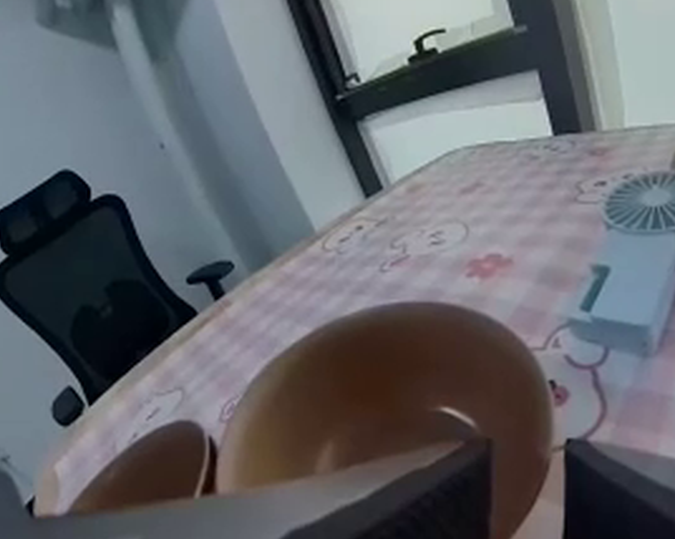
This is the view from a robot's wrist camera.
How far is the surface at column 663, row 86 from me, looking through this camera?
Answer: 53.3 cm
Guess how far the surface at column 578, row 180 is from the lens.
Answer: 32.3 cm
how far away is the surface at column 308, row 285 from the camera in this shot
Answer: 41.6 cm
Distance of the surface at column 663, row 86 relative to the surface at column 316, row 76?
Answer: 116.6 cm
